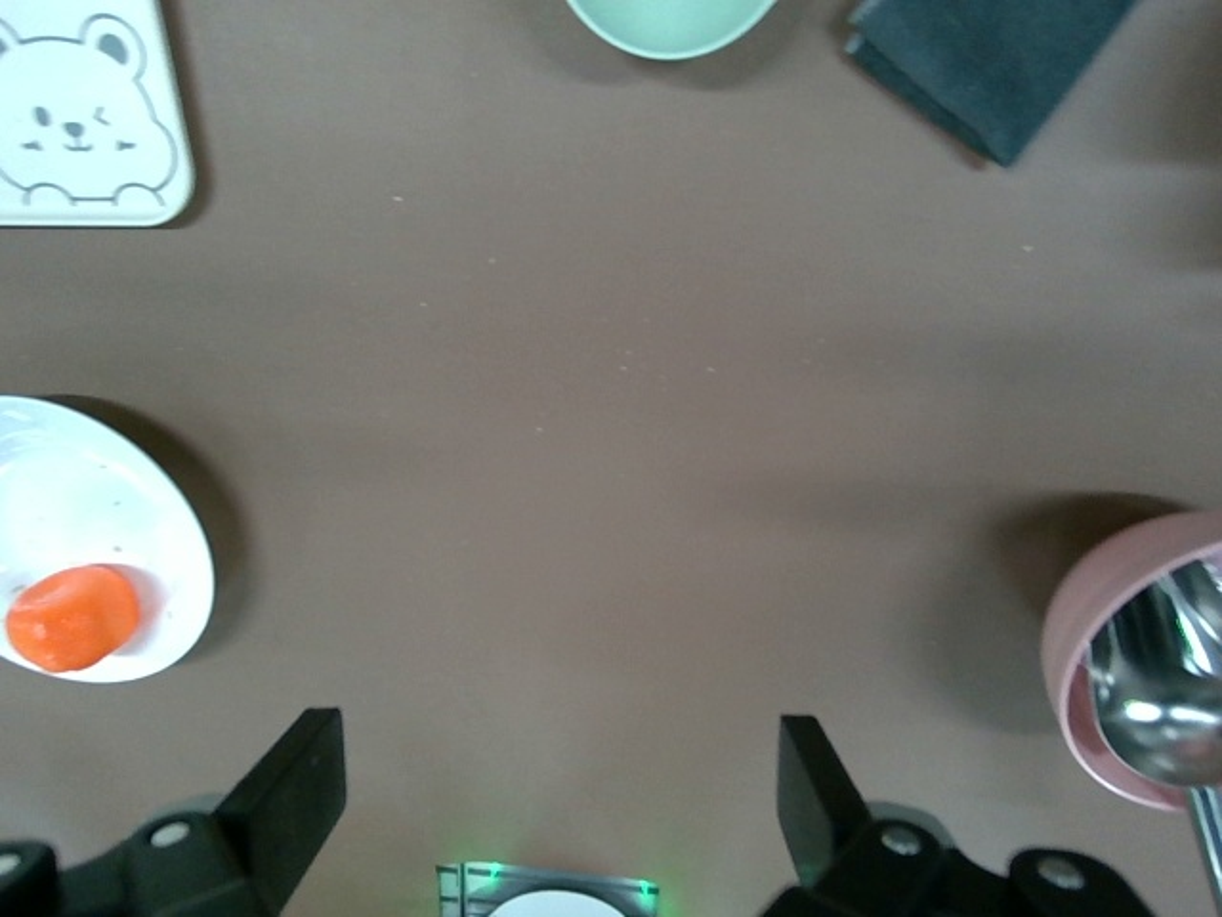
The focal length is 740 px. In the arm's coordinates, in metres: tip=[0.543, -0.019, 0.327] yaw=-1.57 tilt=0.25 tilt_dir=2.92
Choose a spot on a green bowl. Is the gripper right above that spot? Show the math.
Green bowl: pixel (663, 29)
Where the gripper would land: (621, 372)
Error right in the picture ≈ 0.023 m
Error up in the picture ≈ 0.188 m
Picture right, in the arm's axes = (cos(yaw), sin(yaw)) = (cos(-1.57), sin(-1.57)) = (0.001, -1.000)
Picture up, in the arm's axes = (-sin(yaw), cos(yaw)) = (1.000, 0.001)
Move = error right · picture right + error up · picture up = 0.023 · (0.001, -1.000) + 0.188 · (1.000, 0.001) = (0.188, -0.023) m
Target = tip + move = (0.543, -0.019) + (0.188, -0.023) = (0.731, -0.042) m
Distance to move = √(0.188² + (-0.023)²) = 0.189 m
Lined up (within 0.02 m)? 0.189 ≥ 0.02, so no
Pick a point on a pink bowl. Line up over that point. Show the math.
Pink bowl: pixel (1156, 545)
Where the gripper would land: (621, 372)
Error right in the picture ≈ 0.306 m
Error up in the picture ≈ -0.079 m
Picture right, in the arm's axes = (cos(yaw), sin(yaw)) = (cos(-1.57), sin(-1.57)) = (0.001, -1.000)
Picture up, in the arm's axes = (-sin(yaw), cos(yaw)) = (1.000, 0.001)
Move = error right · picture right + error up · picture up = 0.306 · (0.001, -1.000) + (-0.079) · (1.000, 0.001) = (-0.079, -0.306) m
Target = tip + move = (0.543, -0.019) + (-0.079, -0.306) = (0.464, -0.325) m
Distance to move = √((-0.079)² + (-0.306)²) = 0.316 m
Already lined up (within 0.02 m)? 0.316 ≥ 0.02, so no
